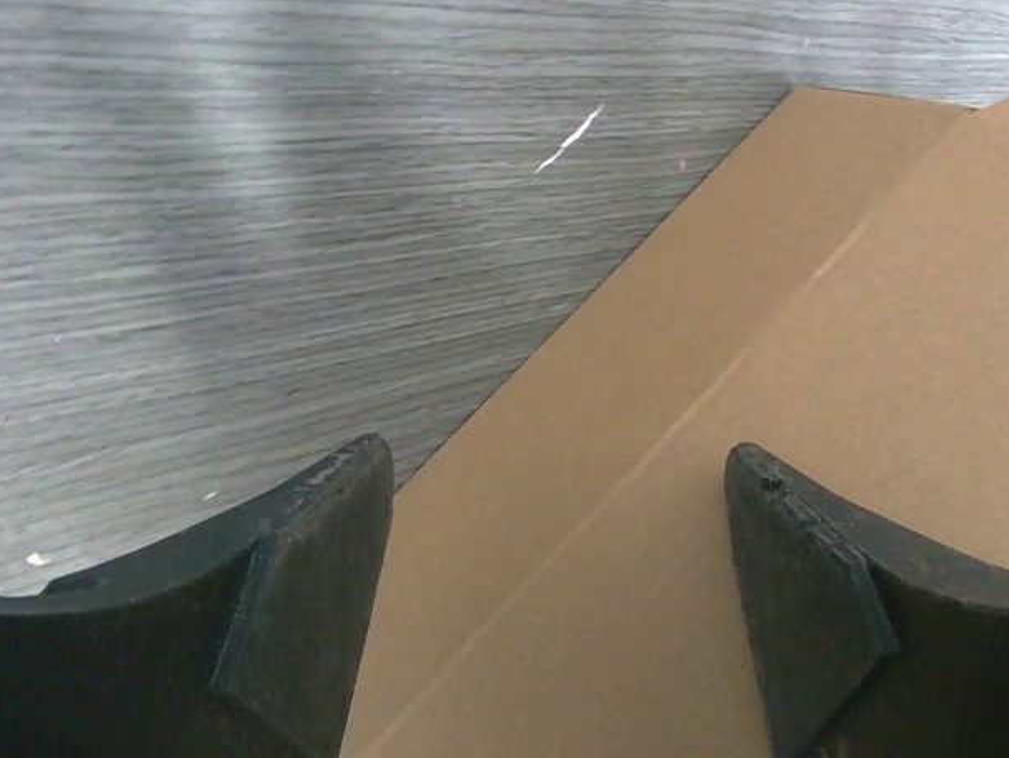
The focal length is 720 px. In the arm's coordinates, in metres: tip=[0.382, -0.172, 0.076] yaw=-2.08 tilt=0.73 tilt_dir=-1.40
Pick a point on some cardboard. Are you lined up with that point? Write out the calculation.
Cardboard: at (943, 300)
Spot straight below the gripper: (433, 353)
Offset right in the picture ≈ 0.061 m
Offset up in the picture ≈ 0.033 m
Picture right, in the arm's axes = (cos(yaw), sin(yaw)) = (cos(-2.08), sin(-2.08)) = (-0.487, -0.873)
Picture up, in the arm's axes = (-sin(yaw), cos(yaw)) = (0.873, -0.487)
Move = offset right × picture right + offset up × picture up = 0.061 × (-0.487, -0.873) + 0.033 × (0.873, -0.487) = (-0.001, -0.069) m
Target = tip + move = (0.382, -0.172) + (-0.001, -0.069) = (0.381, -0.241) m
Distance to move = √((-0.001)² + (-0.069)²) = 0.069 m
Lined up (within 0.02 m)? 0.069 ≥ 0.02, so no
